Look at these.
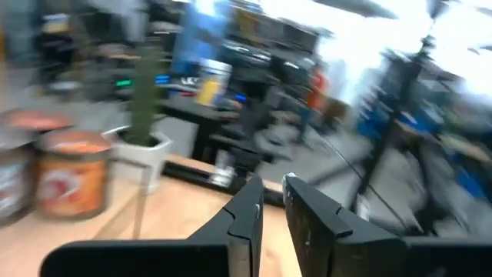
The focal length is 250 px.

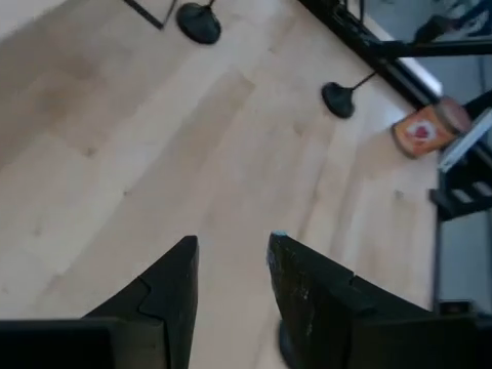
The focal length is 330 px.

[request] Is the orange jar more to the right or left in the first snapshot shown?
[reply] Left.
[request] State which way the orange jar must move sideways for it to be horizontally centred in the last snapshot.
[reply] Left.
